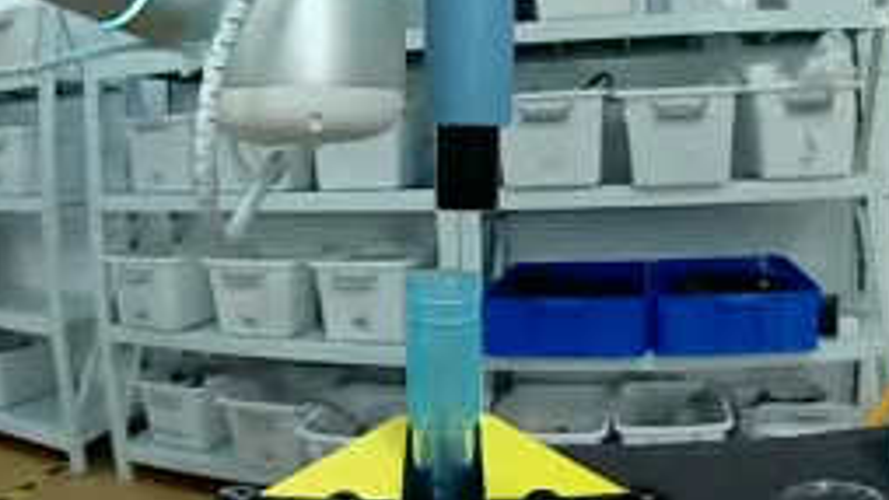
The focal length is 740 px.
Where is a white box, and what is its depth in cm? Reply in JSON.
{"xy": [680, 124], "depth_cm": 166.9}
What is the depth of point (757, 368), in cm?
211.1
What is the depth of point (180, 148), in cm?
212.6
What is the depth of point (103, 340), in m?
2.147
